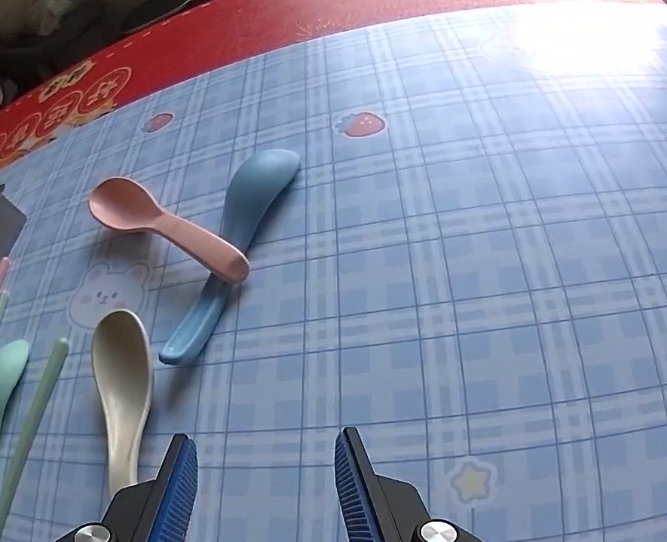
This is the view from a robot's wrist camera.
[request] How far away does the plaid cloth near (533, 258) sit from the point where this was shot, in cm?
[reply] approximately 19.9 centimeters
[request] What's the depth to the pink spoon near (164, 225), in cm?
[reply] approximately 24.6 centimeters
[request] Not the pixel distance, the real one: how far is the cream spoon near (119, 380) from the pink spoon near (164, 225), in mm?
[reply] approximately 90 millimeters
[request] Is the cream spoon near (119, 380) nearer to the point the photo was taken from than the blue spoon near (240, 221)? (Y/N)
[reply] Y
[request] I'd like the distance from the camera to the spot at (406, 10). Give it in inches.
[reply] approximately 13.9 inches
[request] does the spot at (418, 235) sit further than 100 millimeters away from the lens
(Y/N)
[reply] Y
